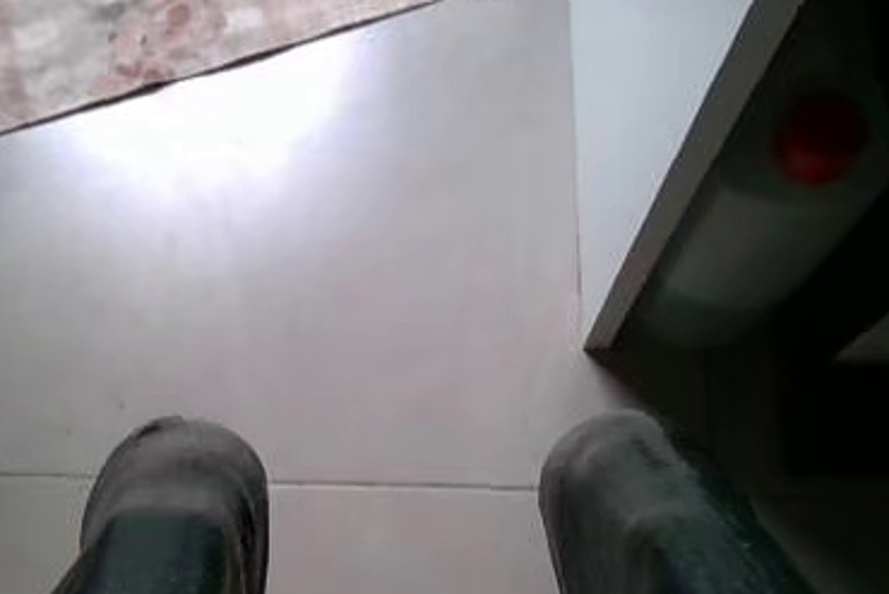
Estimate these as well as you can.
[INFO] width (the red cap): 4 cm
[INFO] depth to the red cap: 46 cm
